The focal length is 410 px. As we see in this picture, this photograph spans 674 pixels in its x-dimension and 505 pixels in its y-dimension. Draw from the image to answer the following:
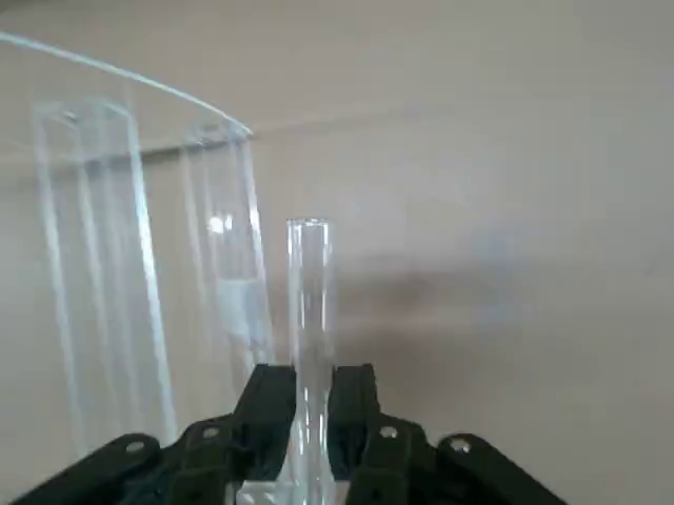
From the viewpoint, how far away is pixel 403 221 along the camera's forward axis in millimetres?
337

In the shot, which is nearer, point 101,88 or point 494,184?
point 494,184

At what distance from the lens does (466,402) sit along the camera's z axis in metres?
0.33

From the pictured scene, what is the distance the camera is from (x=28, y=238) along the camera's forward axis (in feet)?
1.23

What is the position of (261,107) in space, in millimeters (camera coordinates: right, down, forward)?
(-67, -128, 348)

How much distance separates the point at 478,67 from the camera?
328 millimetres

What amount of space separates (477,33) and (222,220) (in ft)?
0.86

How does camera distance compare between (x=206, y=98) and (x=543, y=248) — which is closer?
(x=543, y=248)

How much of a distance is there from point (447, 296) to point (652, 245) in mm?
163

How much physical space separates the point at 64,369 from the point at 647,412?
0.50 metres

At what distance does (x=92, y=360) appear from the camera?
0.37m

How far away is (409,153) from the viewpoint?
33.5 cm

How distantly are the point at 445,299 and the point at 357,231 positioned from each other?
0.300ft

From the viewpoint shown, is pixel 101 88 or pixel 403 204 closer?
pixel 403 204

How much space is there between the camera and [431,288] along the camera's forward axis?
0.34 metres

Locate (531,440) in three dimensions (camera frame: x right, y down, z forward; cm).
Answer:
(15.5, 14.9, 32.8)

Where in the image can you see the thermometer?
(309, 316)

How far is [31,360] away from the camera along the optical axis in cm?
37.7
